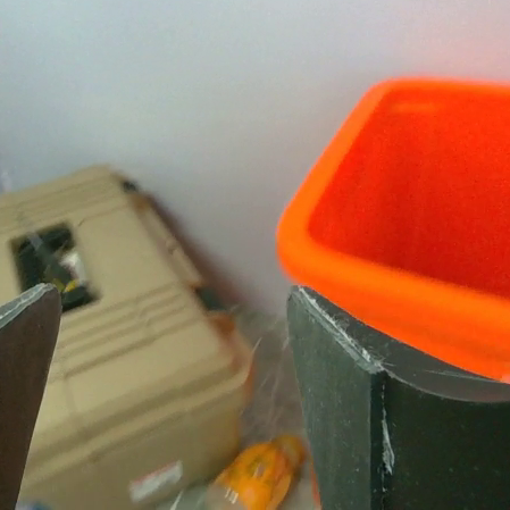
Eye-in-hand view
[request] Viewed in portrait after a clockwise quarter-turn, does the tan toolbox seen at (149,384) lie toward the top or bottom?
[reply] Top.
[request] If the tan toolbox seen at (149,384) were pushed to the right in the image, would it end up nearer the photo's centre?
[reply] Yes.
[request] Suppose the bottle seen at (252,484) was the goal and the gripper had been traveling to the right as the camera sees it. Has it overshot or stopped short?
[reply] Stopped short.
